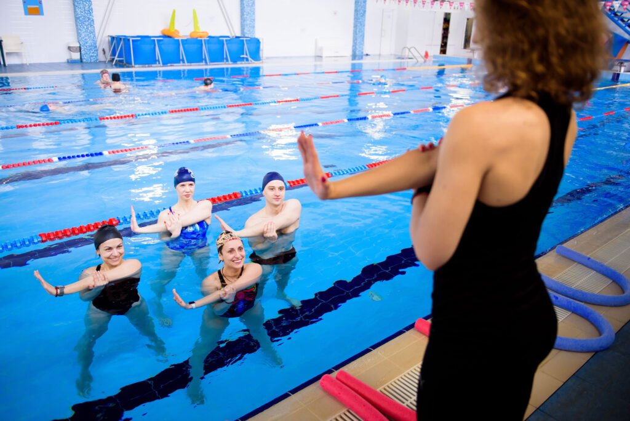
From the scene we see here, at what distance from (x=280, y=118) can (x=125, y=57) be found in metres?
9.62

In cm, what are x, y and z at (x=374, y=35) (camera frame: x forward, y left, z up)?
(2625, -322, 949)

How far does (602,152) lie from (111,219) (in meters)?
7.52

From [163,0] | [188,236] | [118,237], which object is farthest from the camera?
[163,0]

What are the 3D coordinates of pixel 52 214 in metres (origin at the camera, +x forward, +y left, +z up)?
(5.31, 2.88, -0.04)

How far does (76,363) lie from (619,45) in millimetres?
19501

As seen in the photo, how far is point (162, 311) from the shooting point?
142 inches

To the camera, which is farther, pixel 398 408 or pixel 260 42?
pixel 260 42

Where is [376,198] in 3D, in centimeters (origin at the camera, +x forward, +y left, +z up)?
(585, -75, 15)

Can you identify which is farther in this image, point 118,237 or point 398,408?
point 118,237

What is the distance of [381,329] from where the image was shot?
3561 millimetres

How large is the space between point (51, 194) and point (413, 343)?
493cm

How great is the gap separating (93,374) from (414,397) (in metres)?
1.99

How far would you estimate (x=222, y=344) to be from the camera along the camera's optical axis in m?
3.26

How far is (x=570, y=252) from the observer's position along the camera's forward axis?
372 centimetres

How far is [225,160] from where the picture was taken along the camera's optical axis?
23.6ft

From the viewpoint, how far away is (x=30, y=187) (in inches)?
237

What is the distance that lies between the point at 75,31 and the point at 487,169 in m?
19.4

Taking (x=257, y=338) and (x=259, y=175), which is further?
(x=259, y=175)

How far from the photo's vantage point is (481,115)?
88 cm

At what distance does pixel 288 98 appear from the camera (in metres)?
12.1

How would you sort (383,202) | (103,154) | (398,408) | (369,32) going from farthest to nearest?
(369,32) → (103,154) → (383,202) → (398,408)

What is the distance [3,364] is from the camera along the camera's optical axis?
3.08 metres
